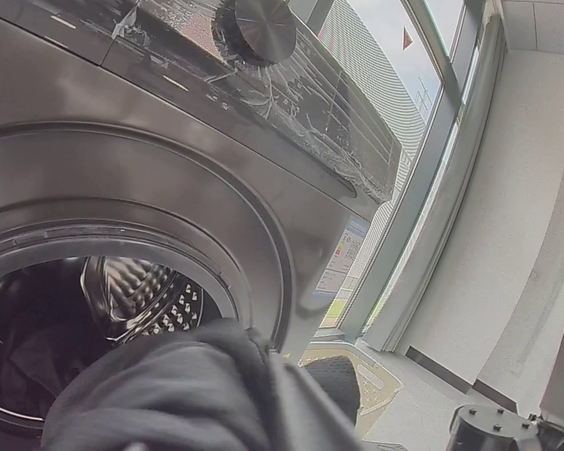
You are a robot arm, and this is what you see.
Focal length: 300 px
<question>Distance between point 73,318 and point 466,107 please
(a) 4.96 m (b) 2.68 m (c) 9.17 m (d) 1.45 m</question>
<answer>b</answer>
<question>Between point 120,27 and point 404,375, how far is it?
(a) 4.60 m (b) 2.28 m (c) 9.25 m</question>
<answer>b</answer>
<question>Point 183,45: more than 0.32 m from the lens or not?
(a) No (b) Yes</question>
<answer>a</answer>
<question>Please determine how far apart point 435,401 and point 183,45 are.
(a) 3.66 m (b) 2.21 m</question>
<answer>b</answer>
